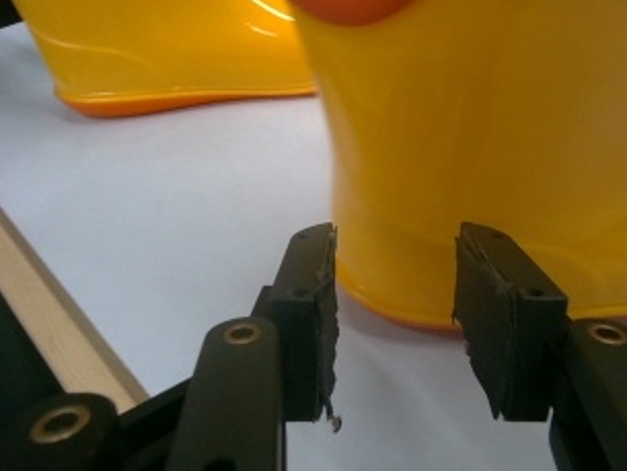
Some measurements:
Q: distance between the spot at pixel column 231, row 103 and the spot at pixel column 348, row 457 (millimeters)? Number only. 212
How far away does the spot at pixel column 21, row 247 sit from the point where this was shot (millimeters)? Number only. 226
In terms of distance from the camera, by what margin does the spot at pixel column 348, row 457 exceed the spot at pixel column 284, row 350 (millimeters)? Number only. 52
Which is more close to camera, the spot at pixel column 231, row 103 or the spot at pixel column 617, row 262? spot at pixel column 617, row 262
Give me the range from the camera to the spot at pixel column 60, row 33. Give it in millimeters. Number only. 250
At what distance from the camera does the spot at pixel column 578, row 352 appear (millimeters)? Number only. 62
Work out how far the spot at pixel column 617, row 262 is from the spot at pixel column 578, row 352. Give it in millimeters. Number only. 96
